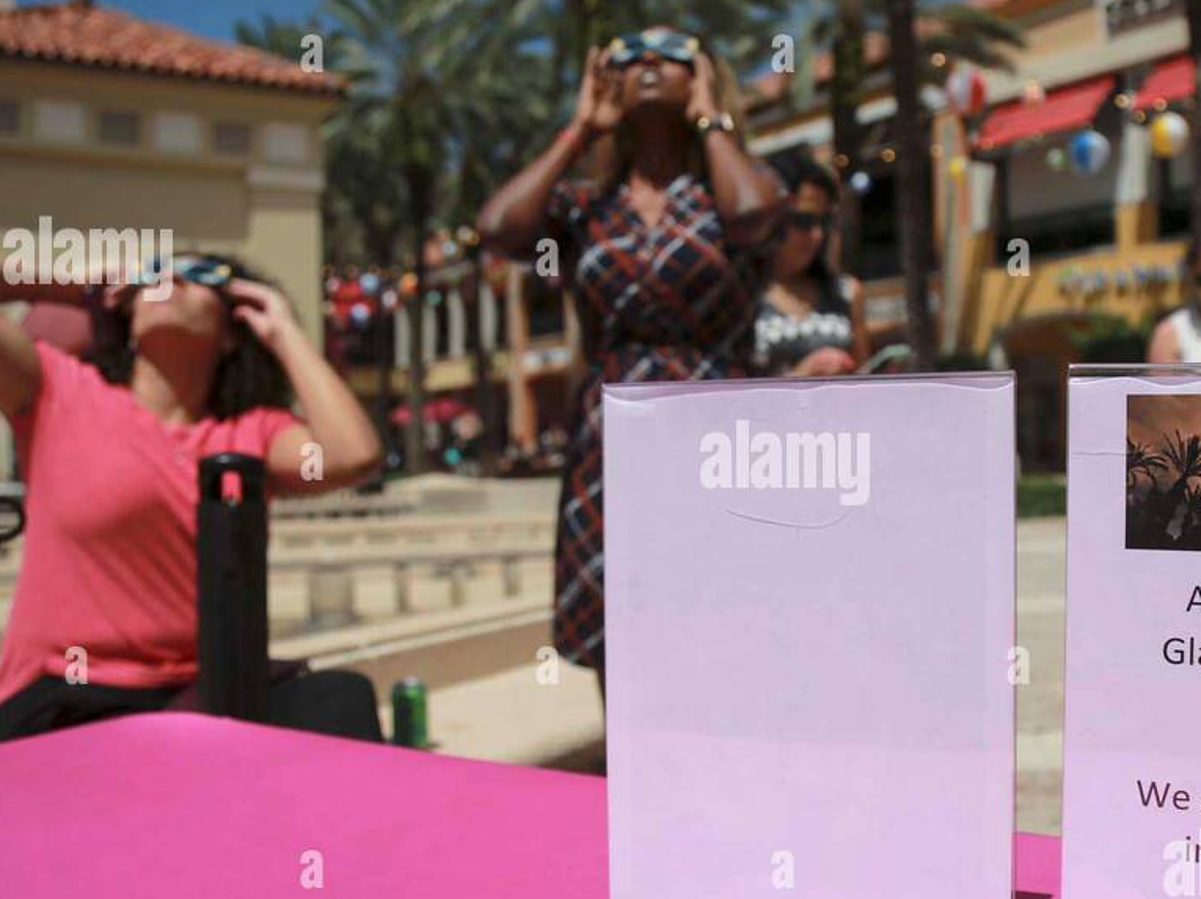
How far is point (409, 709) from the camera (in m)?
3.705
